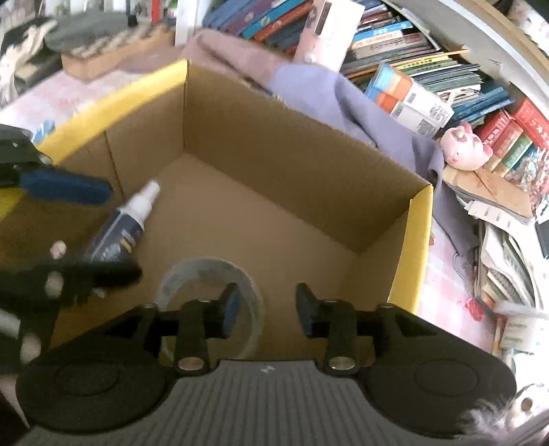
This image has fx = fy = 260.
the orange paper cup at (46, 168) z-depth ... not in frame
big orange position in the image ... not in this picture
camera range to point (377, 170) ... 7.1 inches
the purple cloth at (343, 100) z distance from camera ... 14.0 inches
pink plush toy (x, y) ... (463, 148)
